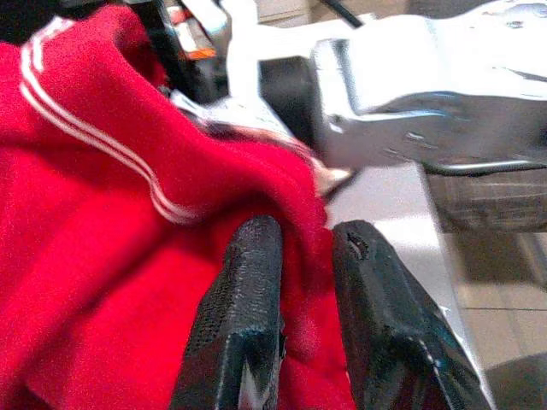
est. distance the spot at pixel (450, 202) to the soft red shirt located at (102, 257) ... 0.696 meters
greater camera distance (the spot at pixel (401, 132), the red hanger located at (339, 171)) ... Red hanger not visible
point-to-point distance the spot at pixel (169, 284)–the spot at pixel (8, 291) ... 0.049 meters
